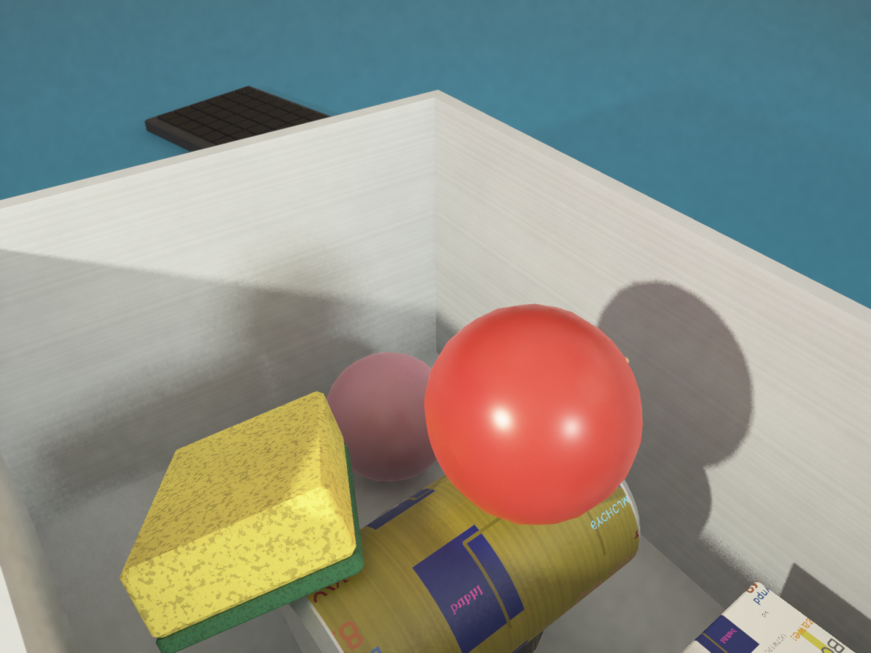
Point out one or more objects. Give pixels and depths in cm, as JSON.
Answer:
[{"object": "ball", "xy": [384, 416], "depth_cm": 38.1}, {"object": "can", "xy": [464, 577], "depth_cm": 26.0}]

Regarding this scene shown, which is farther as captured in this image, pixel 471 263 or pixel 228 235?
pixel 471 263

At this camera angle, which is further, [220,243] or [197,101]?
[197,101]

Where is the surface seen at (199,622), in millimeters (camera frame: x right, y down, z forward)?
(-74, 93, 251)

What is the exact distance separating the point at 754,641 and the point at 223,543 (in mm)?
178

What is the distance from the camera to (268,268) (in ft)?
1.327

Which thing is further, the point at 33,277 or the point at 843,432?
the point at 33,277

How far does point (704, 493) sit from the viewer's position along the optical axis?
344 mm

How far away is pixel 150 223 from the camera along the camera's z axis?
0.356m

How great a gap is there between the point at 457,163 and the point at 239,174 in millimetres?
113

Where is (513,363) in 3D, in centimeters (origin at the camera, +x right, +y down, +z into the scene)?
(2.2, 1.0, 22.9)

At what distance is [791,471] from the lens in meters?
0.299

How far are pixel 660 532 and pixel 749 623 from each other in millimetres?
106

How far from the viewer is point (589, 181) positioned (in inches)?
13.26

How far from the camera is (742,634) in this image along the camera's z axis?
27.1 centimetres

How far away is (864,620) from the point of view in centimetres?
29.5

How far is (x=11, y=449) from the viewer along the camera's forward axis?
372mm

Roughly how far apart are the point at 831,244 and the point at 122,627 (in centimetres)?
55.7
